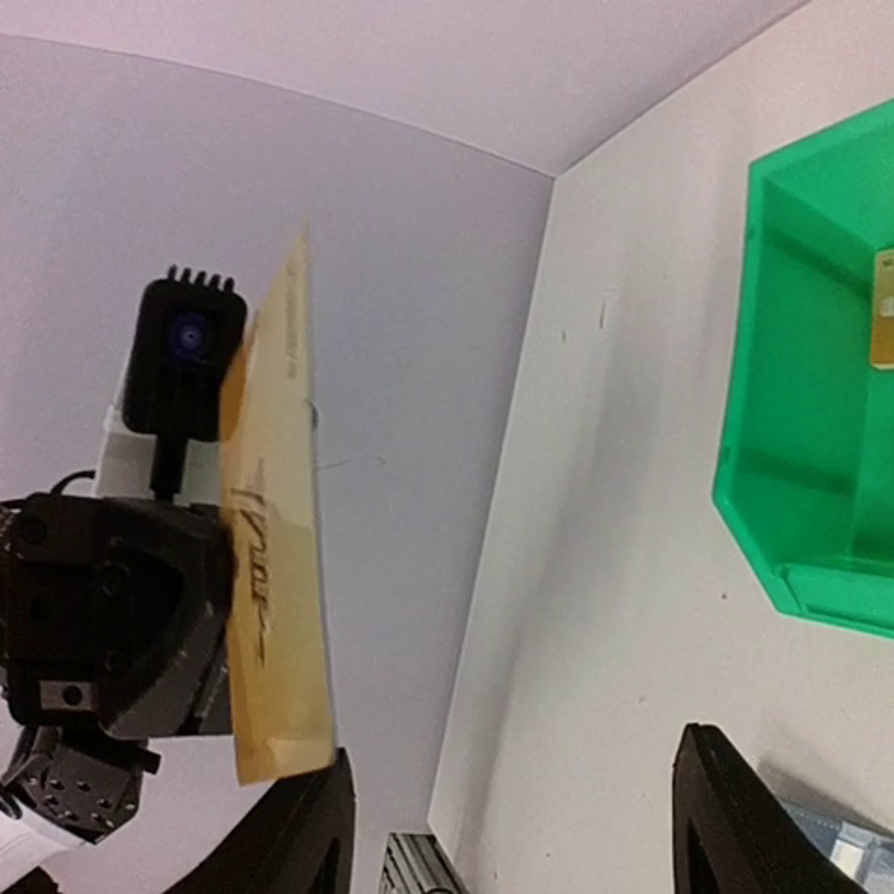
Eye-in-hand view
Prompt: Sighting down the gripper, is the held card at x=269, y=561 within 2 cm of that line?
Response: no

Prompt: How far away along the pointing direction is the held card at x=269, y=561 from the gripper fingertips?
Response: 1.0 cm in the pointing direction.

